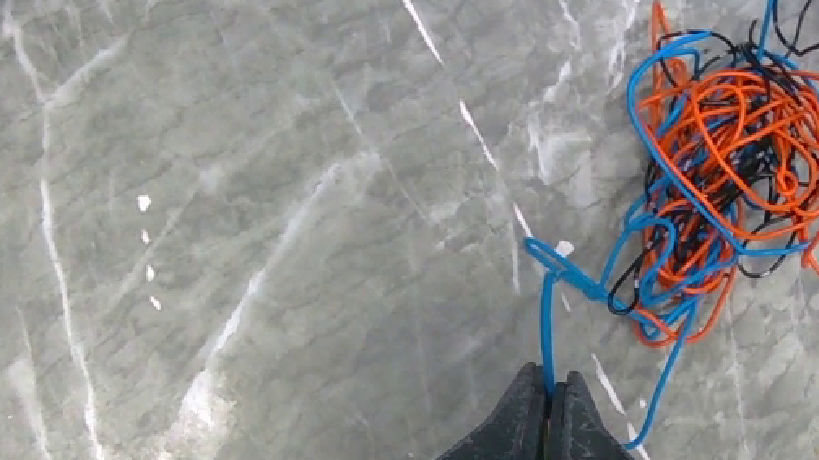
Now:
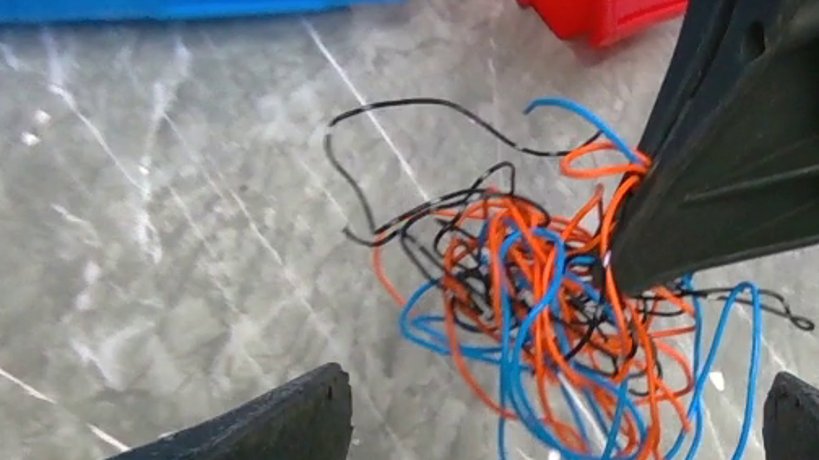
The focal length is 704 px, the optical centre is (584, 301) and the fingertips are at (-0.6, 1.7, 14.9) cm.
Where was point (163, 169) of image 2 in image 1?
[650, 4]
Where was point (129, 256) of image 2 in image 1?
[596, 70]
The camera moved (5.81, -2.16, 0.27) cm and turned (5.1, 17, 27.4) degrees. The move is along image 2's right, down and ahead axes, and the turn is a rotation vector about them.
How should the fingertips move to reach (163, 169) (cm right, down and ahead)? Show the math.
In image 1: (650, 4)
Lens distortion: small
With the camera's turn undone = (650, 4) rotated by (-5.1, -17, -27.4) degrees = (315, 115)
Disparity in x = 315 − 163 = 152 px
Pixels from centre = 315 − 584 = -269 px
Depth = (focal length × move right − pixels from centre × move ahead) / disparity = (704 × 5.81 − (-269) × 0.27) / 152 = (4090.24 − (-72.63)) / 152 = 4162.87 / 152 = 27.4 cm
Right of the camera ≈ -16.6 cm
Down from the camera ≈ -5.2 cm
Offset = (right, down, depth) − fingertips = (-16.6, -5.2, 27.4) − (-0.6, 1.7, 14.9) = (-16.0, -6.9, 12.5) cm
Between the fingers? no
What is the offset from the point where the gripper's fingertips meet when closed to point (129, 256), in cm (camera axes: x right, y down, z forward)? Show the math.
In image 1: (596, 70)
Lens distortion: small
With the camera's turn undone = (596, 70) rotated by (-5.1, -17, -27.4) degrees = (293, 195)
Disparity in x = 293 − 129 = 164 px
Pixels from centre = 293 − 584 = -291 px
Depth = (focal length × move right − pixels from centre × move ahead) / disparity = (704 × 5.81 − (-291) × 0.27) / 164 = (4090.24 − (-78.57)) / 164 = 4168.81 / 164 = 25.4 cm
Right of the camera ≈ -16.6 cm
Down from the camera ≈ -1.7 cm
Offset = (right, down, depth) − fingertips = (-16.6, -1.7, 25.4) − (-0.6, 1.7, 14.9) = (-16.0, -3.4, 10.5) cm
Between the fingers? no
